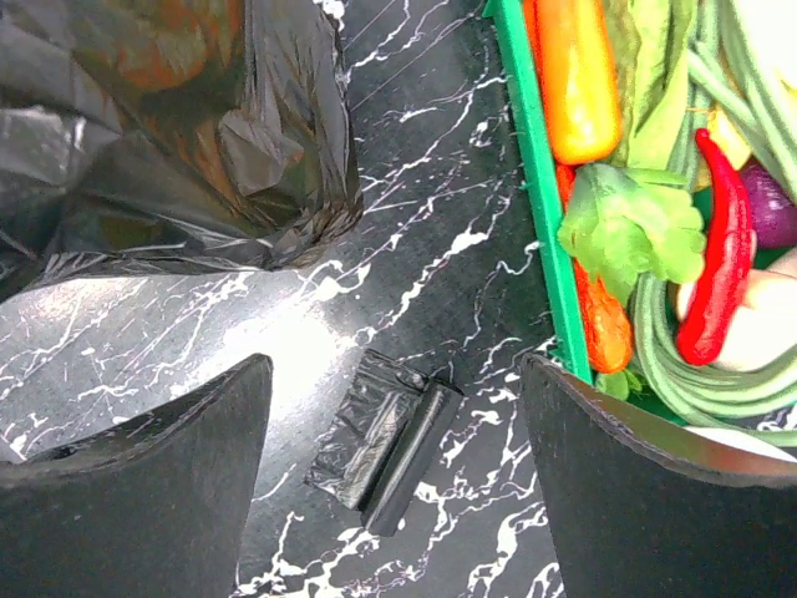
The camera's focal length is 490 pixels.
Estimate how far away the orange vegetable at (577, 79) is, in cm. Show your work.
True span ≈ 4.2 cm
Opposite edges: (541, 84), (614, 74)
Span in the image = √((614 − 541)² + (84 − 74)²) = 74 px
Distance = focal length × true span ÷ span in the image = 490 × 4.2 ÷ 74 = 27.8 cm
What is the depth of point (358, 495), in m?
0.374
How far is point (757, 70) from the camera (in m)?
0.286
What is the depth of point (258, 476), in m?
0.373
